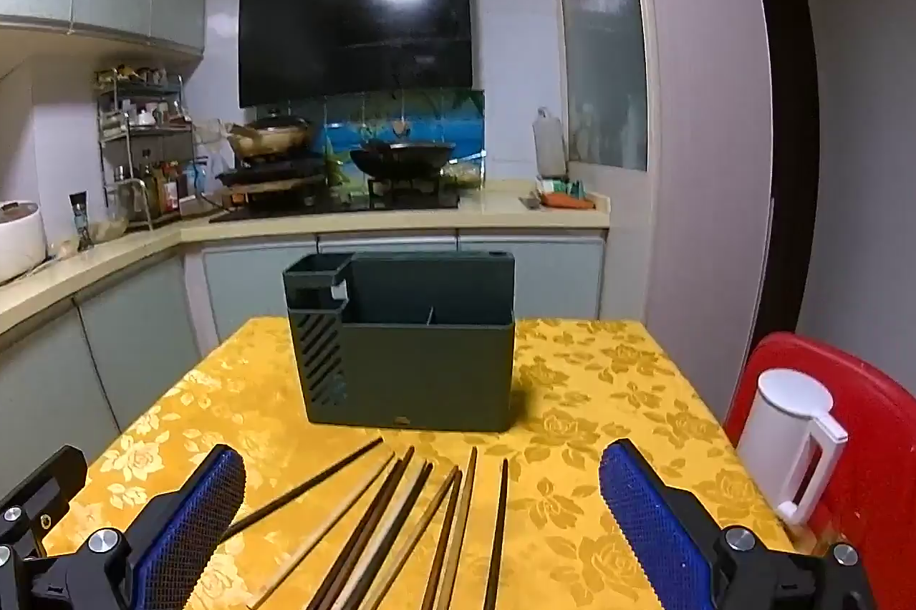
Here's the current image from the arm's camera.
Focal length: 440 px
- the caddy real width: 20.8 cm
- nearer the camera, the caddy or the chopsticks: The chopsticks
